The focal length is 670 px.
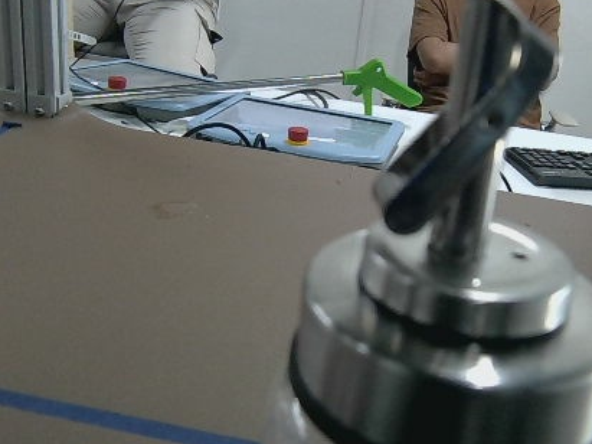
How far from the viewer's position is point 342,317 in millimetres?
96

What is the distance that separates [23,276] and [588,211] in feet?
1.577

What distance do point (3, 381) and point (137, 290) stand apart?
101 mm

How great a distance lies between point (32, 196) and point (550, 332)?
0.488 meters

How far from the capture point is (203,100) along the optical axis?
108.5 centimetres

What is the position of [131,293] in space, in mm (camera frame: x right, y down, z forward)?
(-98, 43, 409)

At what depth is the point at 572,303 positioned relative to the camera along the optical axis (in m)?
0.100

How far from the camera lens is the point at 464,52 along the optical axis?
0.291 feet

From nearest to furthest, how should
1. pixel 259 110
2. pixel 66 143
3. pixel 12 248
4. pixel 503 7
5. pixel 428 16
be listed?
pixel 503 7
pixel 12 248
pixel 66 143
pixel 259 110
pixel 428 16

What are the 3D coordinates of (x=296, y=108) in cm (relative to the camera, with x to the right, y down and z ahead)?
(0.0, -18.9, 111.5)

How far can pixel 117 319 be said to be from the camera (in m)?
0.382

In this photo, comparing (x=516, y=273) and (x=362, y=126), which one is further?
(x=362, y=126)

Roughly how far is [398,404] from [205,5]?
1765 mm

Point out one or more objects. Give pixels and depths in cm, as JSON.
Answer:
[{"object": "spout", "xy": [467, 107], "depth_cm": 9.0}]

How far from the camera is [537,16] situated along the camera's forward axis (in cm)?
194.3

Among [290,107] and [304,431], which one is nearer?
[304,431]

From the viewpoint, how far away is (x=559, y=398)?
87 millimetres

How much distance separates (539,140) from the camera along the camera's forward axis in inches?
47.34
